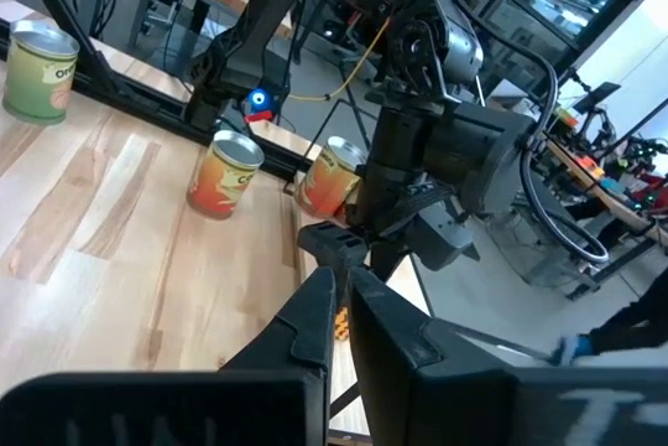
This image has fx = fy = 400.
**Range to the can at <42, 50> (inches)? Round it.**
Around 18 in

